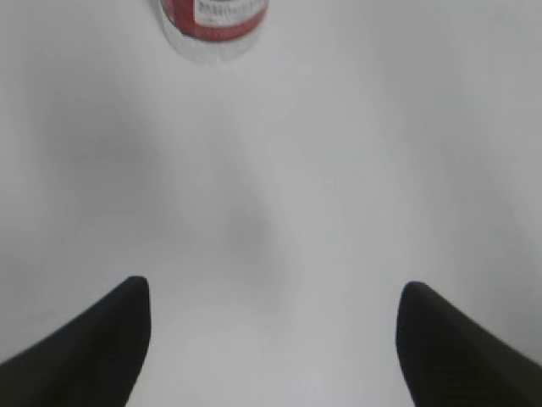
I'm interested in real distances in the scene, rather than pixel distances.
As the crow flies, pixel (522, 340) to pixel (92, 275) is two hundred sixty-seven millimetres.
Pixel (421, 25) is at a depth of two hundred ninety-nine millimetres.
The Euclidean distance from pixel (421, 25) to pixel (295, 141) measures one hundred twenty-nine millimetres.
